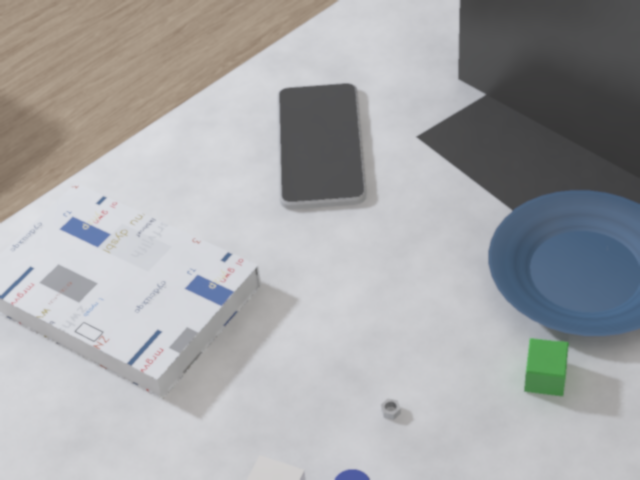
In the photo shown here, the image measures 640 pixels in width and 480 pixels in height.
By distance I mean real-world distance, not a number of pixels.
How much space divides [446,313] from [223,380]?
0.177 m

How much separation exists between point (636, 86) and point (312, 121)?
0.930 ft

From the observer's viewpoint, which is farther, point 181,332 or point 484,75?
point 484,75

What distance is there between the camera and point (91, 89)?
256.3 centimetres

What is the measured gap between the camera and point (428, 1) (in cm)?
122.8

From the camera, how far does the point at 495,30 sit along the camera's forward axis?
42.03 inches

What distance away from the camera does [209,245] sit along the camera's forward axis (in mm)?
988

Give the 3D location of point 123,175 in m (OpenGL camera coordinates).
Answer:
(-0.170, 0.056, -1.086)

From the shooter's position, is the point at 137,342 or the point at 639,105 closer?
the point at 137,342

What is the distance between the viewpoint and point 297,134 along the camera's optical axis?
3.593 ft

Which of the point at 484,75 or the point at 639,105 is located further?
the point at 484,75

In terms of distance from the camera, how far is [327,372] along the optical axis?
0.926 metres

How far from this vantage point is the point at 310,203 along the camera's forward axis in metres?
1.038

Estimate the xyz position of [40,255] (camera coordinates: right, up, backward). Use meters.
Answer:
(-0.222, -0.012, -0.992)

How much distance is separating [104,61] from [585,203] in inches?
70.12

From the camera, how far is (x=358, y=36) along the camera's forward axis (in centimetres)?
119.7

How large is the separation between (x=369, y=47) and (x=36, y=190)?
52.05 inches

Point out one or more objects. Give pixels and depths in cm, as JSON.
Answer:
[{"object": "phone", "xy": [320, 146], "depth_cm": 108.3}, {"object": "plate", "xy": [571, 262], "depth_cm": 97.8}]
